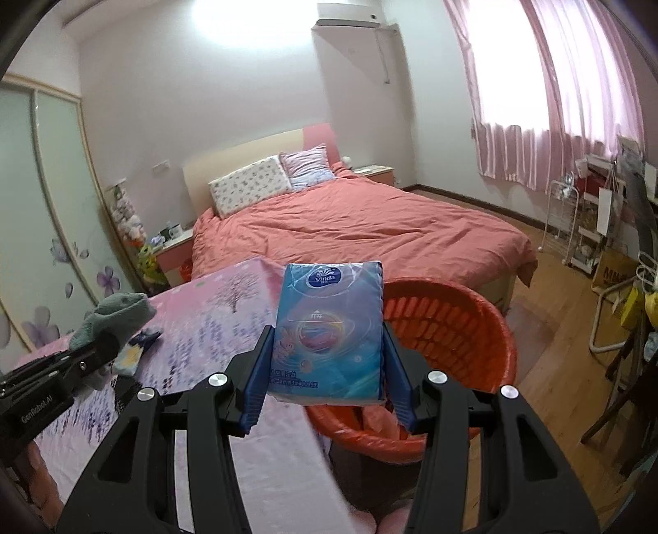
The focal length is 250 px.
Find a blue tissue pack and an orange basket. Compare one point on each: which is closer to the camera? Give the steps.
Blue tissue pack: pixel (327, 334), depth: about 10.8 cm
Orange basket: pixel (460, 332), depth: about 35.8 cm
Comparison: 10.8 < 35.8
Answer: blue tissue pack
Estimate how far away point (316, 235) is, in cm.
125.7
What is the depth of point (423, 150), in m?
2.68
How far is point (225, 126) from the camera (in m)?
1.91
